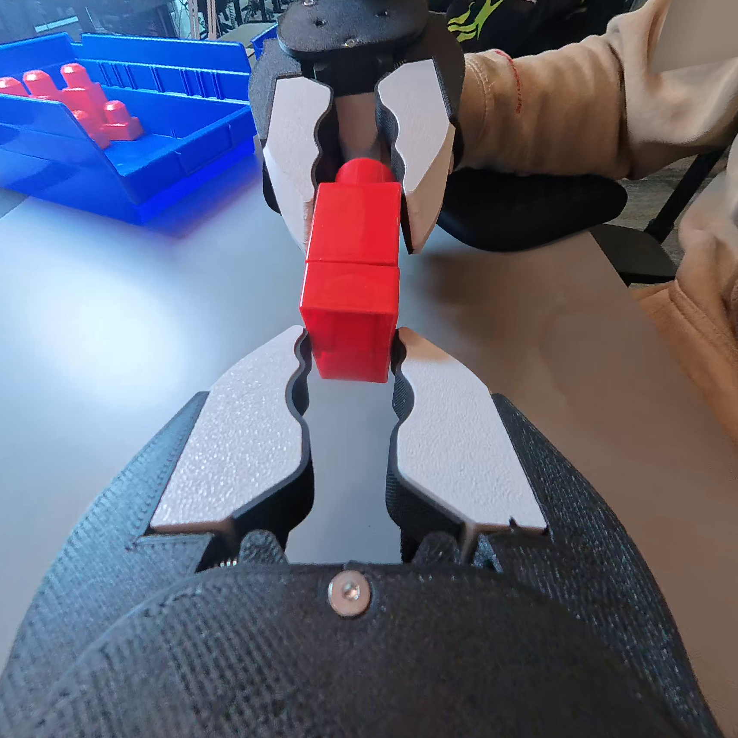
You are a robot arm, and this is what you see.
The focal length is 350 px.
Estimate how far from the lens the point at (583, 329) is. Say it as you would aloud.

Two hundred thirty-nine millimetres

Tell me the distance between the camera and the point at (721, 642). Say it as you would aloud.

One hundred forty-one millimetres

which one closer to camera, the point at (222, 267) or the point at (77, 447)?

The point at (77, 447)

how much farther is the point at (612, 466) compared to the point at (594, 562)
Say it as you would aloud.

One hundred twenty-one millimetres

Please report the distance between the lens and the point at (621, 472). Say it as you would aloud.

One hundred eighty millimetres

